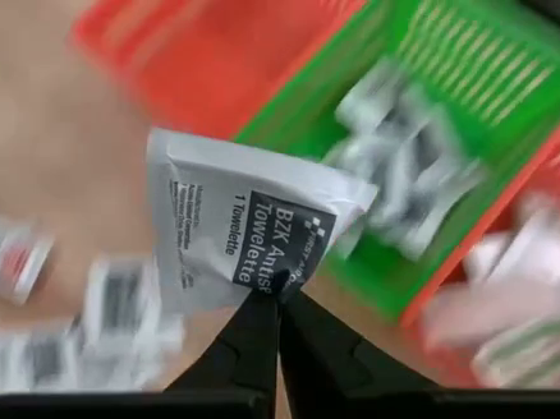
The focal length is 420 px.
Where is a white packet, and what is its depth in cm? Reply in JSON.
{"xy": [255, 208], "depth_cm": 10.2}
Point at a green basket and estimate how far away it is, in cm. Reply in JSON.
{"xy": [496, 64], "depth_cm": 21.6}
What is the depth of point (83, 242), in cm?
25.3
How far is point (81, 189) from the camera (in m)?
0.261
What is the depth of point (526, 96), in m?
0.216
